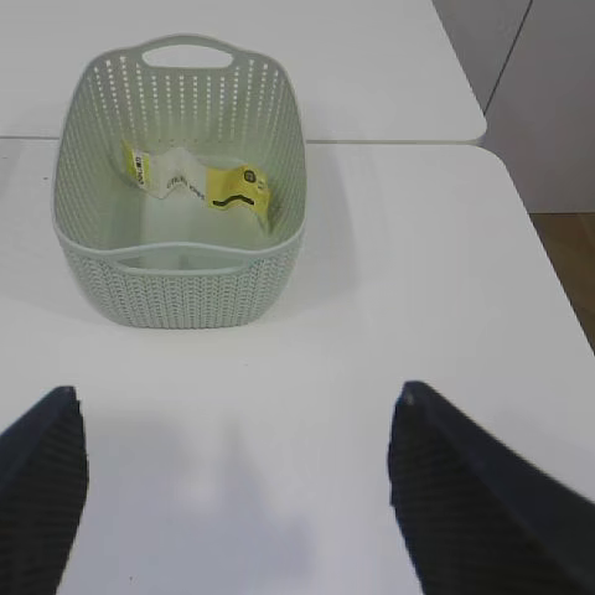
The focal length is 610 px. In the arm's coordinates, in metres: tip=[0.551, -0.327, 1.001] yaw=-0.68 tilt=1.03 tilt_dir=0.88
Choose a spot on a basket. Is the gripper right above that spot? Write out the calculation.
Basket: pixel (148, 275)
Spot straight below the gripper: (219, 581)
Offset right in the image: about -0.042 m
Offset up in the image: about 0.149 m
Image right, in the arm's axes = (cos(yaw), sin(yaw)) = (cos(-0.68), sin(-0.68)) = (0.778, -0.629)
Image up, in the arm's axes = (-sin(yaw), cos(yaw)) = (0.629, 0.778)
Move = offset right * image right + offset up * image up = -0.042 * (0.778, -0.629) + 0.149 * (0.629, 0.778) = (0.061, 0.142) m
Target = tip + move = (0.551, -0.327) + (0.061, 0.142) = (0.612, -0.185) m
Distance to move = sqrt(0.061^2 + 0.142^2) = 0.155 m
Lined up (within 0.02 m)? 0.155 >= 0.02, so no
